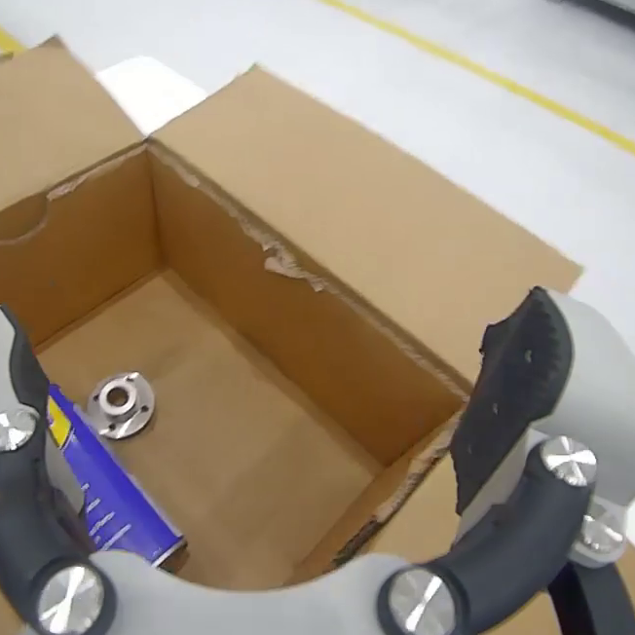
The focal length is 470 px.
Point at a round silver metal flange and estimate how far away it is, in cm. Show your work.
Position in the image: (121, 403)
Opposite edges: (110, 377), (130, 435)
Apparent size = sqrt((130 - 110)**2 + (435 - 377)**2) = 61 px
Real size ~ 5.0 cm
Depth = focal length * real size / apparent size = 470 * 5.0 / 61 = 38.5 cm
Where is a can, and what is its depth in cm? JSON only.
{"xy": [125, 521], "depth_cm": 29.4}
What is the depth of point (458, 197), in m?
0.323
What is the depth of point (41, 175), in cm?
33.1
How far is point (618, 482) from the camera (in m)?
0.074
